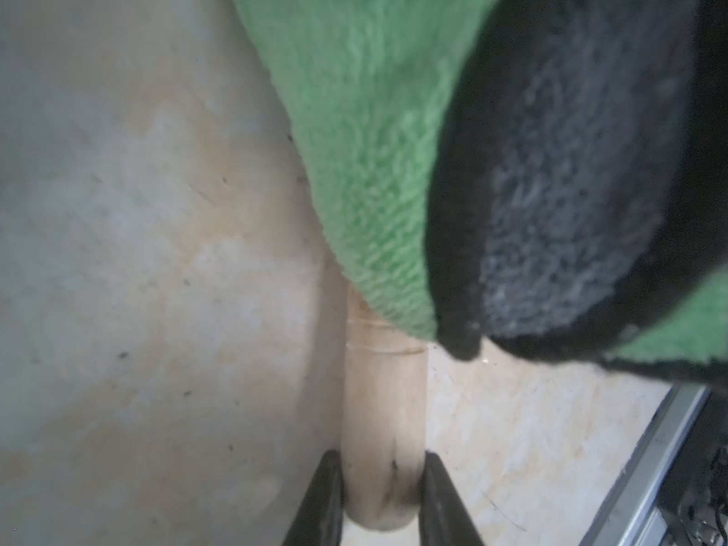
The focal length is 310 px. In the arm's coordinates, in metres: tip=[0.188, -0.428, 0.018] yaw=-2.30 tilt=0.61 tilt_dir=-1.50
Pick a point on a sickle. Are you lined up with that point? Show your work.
Sickle: at (383, 414)
Going straight down, the gripper lands at: (372, 461)
Gap right in the picture ≈ -0.005 m, ignoring height (the point only appears right of the landing spot because of the viewpoint)
Gap up in the picture ≈ 0.022 m
Picture right, in the arm's axes = (cos(yaw), sin(yaw)) = (cos(-2.30), sin(-2.30)) = (-0.666, -0.746)
Picture up, in the arm's axes = (-sin(yaw), cos(yaw)) = (0.746, -0.666)
Move = gap right * picture right + gap up * picture up = -0.005 * (-0.666, -0.746) + 0.022 * (0.746, -0.666) = (0.020, -0.011) m
Target = tip + move = (0.188, -0.428) + (0.020, -0.011) = (0.208, -0.439) m
Length of the move = sqrt(0.020^2 + (-0.011)^2) = 0.023 m
Lined up (within 0.02 m)? 0.023 >= 0.02, so no
